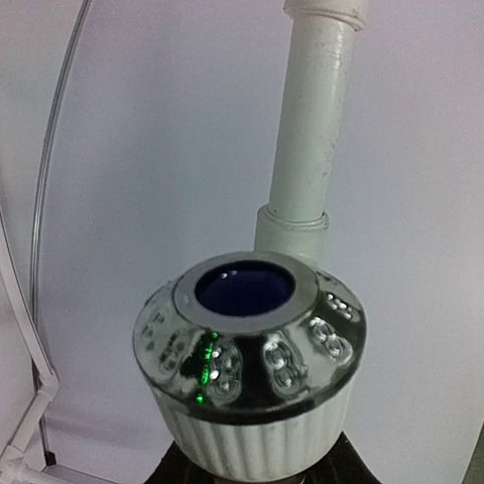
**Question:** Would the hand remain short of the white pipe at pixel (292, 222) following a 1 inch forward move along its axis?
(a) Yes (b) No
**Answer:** a

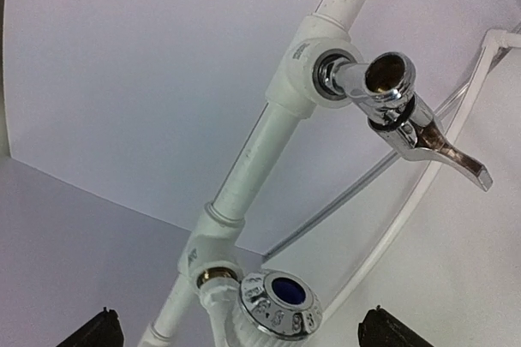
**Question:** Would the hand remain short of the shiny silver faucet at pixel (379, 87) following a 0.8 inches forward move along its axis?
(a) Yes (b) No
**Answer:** a

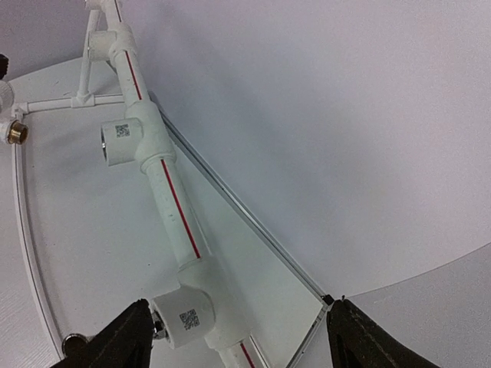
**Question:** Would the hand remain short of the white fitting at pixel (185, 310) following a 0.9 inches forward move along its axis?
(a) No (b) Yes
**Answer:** b

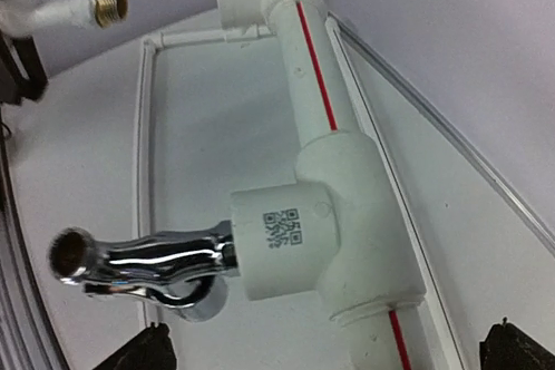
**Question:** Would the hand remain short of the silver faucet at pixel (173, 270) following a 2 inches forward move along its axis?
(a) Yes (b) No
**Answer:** b

